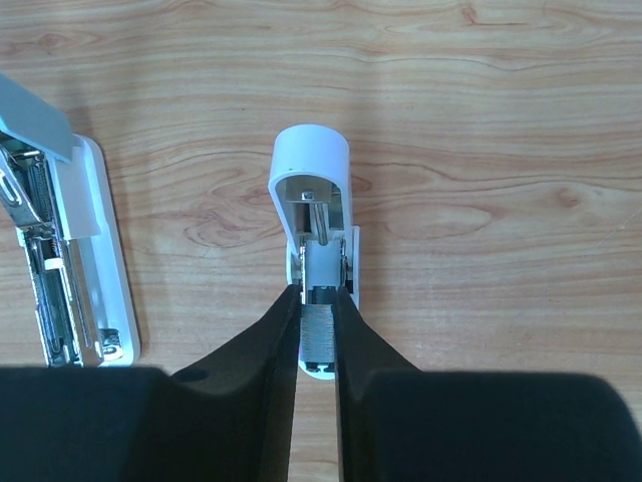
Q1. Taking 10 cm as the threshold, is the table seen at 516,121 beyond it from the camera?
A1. Yep.

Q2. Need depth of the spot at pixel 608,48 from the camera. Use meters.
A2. 0.163 m.

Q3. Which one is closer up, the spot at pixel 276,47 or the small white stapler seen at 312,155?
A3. The small white stapler seen at 312,155.

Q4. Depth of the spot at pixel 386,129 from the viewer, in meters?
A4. 0.176 m.

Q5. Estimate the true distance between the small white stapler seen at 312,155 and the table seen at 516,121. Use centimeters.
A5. 10.2 cm.

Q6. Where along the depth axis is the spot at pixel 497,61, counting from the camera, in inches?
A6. 6.6 in.

